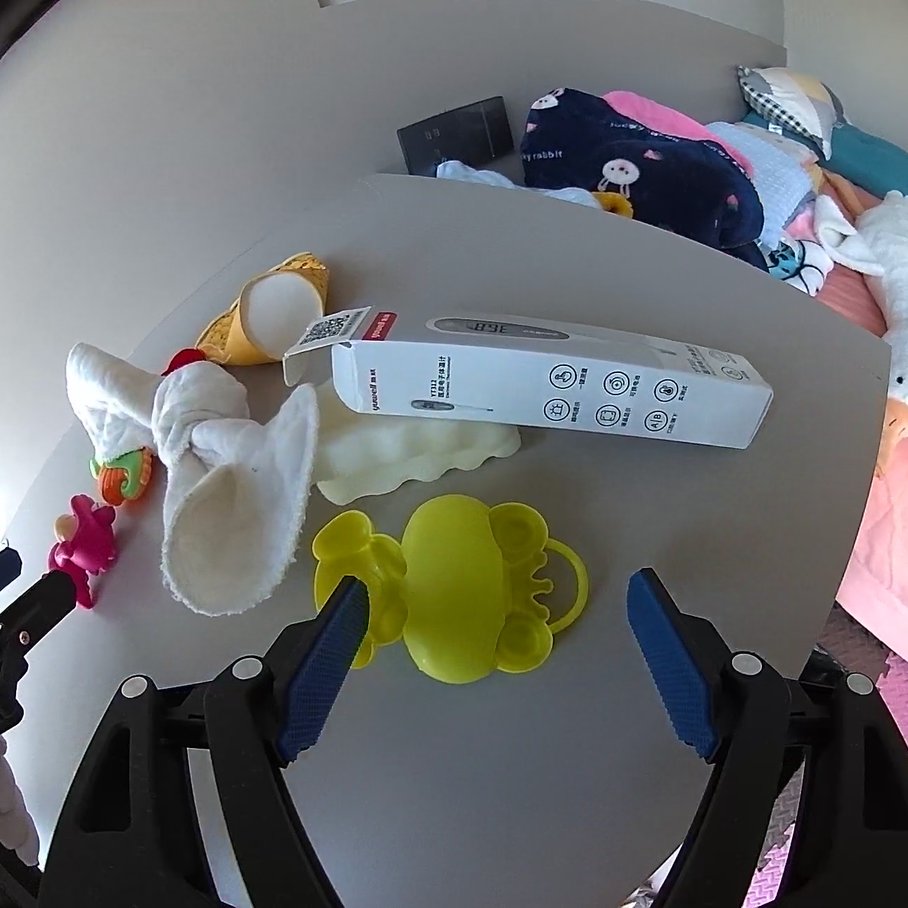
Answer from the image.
Input: need width of the white thermometer box
Output: 36 millimeters.
